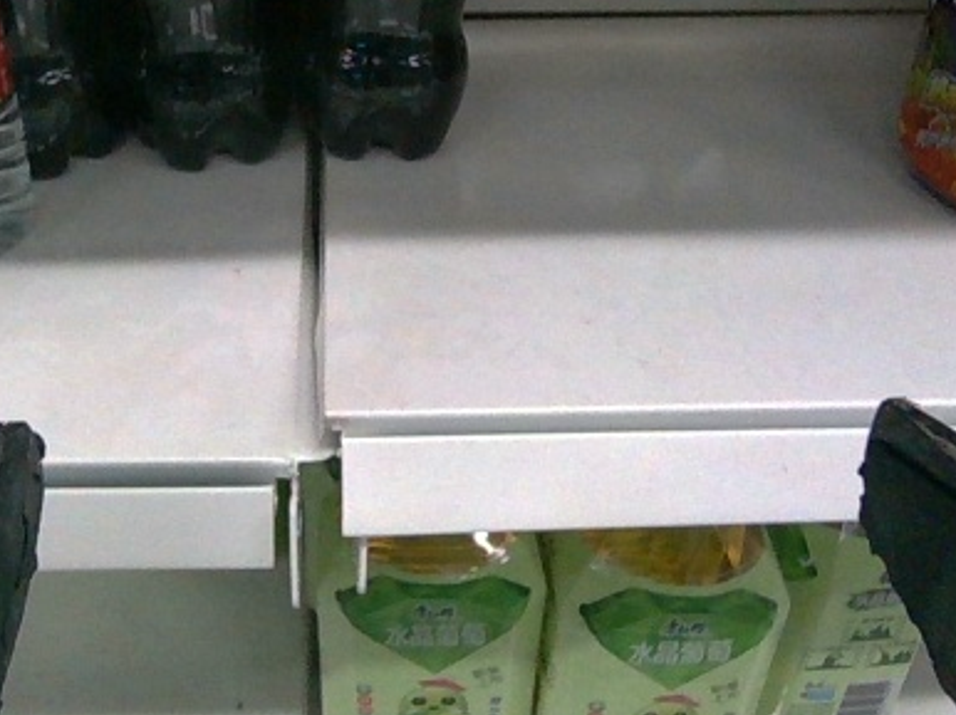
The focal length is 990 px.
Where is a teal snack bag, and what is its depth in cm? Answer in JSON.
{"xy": [664, 619], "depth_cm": 40.2}
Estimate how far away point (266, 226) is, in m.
0.42
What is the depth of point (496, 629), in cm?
40.4
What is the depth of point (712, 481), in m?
0.30
